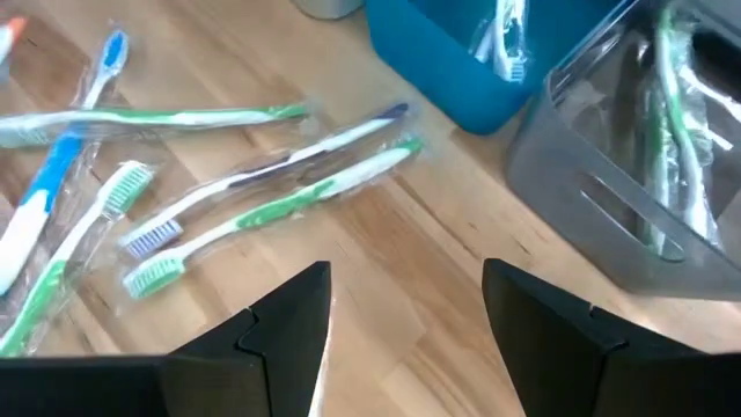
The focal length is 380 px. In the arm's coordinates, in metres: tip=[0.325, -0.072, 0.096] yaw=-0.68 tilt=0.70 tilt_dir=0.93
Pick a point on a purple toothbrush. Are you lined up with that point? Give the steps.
Purple toothbrush: at (256, 173)
Where the gripper would land if it went straight down: (402, 303)
Gap right in the image ≈ -0.084 m
Gap up in the image ≈ 0.072 m
Image right, in the arm's axes = (cos(yaw), sin(yaw)) = (cos(-0.68), sin(-0.68)) = (0.778, -0.629)
Image up, in the arm's axes = (-sin(yaw), cos(yaw)) = (0.629, 0.778)
Move = gap right × image right + gap up × image up = -0.084 × (0.778, -0.629) + 0.072 × (0.629, 0.778) = (-0.020, 0.109) m
Target = tip + move = (0.325, -0.072) + (-0.020, 0.109) = (0.305, 0.037) m
Distance to move = √((-0.020)² + 0.109²) = 0.111 m
Lined up (within 0.02 m)? 0.111 ≥ 0.02, so no
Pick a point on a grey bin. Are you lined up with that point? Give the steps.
Grey bin: at (648, 174)
Where the gripper would land if it went straight down: (402, 303)
Gap right in the image ≈ 0.146 m
Gap up in the image ≈ 0.073 m
Image right, in the arm's axes = (cos(yaw), sin(yaw)) = (cos(-0.68), sin(-0.68)) = (0.778, -0.629)
Image up, in the arm's axes = (-sin(yaw), cos(yaw)) = (0.629, 0.778)
Move = gap right × image right + gap up × image up = 0.146 × (0.778, -0.629) + 0.073 × (0.629, 0.778) = (0.160, -0.035) m
Target = tip + move = (0.325, -0.072) + (0.160, -0.035) = (0.485, -0.107) m
Distance to move = √(0.160² + (-0.035)²) = 0.164 m
Lined up (within 0.02 m)? 0.164 ≥ 0.02, so no
